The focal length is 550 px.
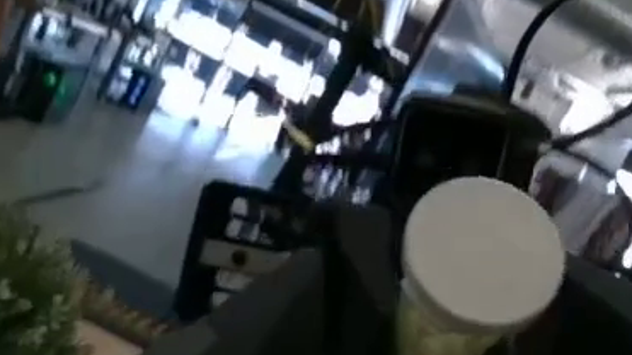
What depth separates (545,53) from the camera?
4.318m

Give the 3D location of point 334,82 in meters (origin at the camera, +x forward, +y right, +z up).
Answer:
(1.118, 0.040, 0.190)

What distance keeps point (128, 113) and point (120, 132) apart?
22.4cm

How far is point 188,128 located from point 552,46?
3175mm

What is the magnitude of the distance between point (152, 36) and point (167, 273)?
276.7 centimetres

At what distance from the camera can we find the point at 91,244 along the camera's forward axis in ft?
9.152

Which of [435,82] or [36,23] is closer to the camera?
[435,82]

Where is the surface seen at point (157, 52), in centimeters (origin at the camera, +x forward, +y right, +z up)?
(493.2, -135.3, 108.1)

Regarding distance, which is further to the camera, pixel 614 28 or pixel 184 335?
pixel 614 28

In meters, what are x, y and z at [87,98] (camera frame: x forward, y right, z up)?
(5.060, -1.984, 0.693)

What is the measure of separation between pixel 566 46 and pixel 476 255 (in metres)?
4.738

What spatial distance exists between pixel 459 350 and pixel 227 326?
0.141 ft

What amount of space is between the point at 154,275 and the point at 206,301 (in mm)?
2701

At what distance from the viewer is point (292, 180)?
1.103 meters

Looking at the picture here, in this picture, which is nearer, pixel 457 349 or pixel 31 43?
pixel 457 349

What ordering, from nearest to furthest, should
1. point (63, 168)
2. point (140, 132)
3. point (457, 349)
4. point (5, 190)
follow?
point (457, 349) < point (5, 190) < point (63, 168) < point (140, 132)

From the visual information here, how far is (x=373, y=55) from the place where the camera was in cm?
110.7

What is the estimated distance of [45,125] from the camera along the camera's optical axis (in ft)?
14.015

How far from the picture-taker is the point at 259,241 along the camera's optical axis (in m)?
0.228

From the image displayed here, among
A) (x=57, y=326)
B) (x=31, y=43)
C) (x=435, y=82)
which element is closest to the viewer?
(x=57, y=326)

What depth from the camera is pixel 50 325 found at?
361 mm

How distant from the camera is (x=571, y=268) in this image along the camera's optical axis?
0.088 m

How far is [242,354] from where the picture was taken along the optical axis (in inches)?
2.63
